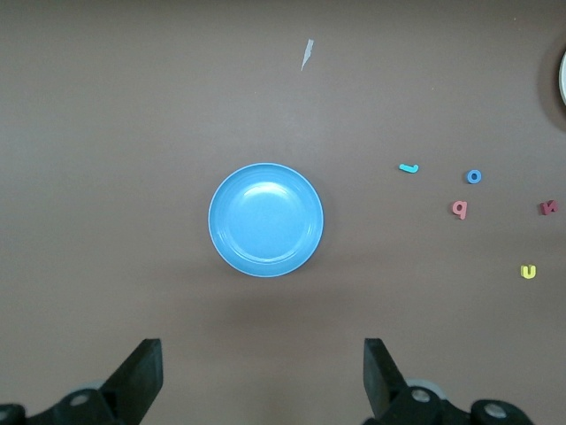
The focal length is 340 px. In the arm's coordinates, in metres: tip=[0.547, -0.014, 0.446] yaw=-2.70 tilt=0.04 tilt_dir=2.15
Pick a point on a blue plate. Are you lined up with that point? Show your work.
Blue plate: pixel (266, 219)
Where the gripper would land: (278, 218)
Gap right in the image ≈ -0.021 m
Gap up in the image ≈ 0.000 m
Image right, in the arm's axes = (cos(yaw), sin(yaw)) = (cos(-2.70), sin(-2.70)) = (-0.904, -0.427)
Image up, in the arm's axes = (-sin(yaw), cos(yaw)) = (0.427, -0.904)
Move = gap right × image right + gap up × image up = -0.021 × (-0.904, -0.427) + 0.000 × (0.427, -0.904) = (0.019, 0.009) m
New position = tip + move = (0.547, -0.014) + (0.019, 0.009) = (0.566, -0.005) m
Length of the move = √(0.019² + 0.009²) = 0.021 m
Lined up (within 0.02 m)? 0.021 ≥ 0.02, so no
